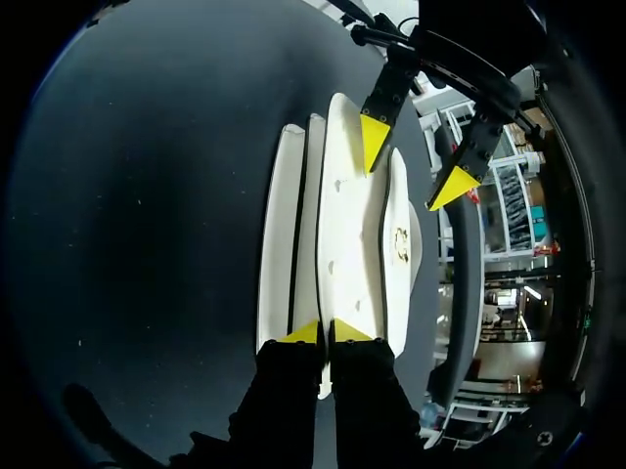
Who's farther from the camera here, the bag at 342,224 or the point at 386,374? The bag at 342,224 is further away.
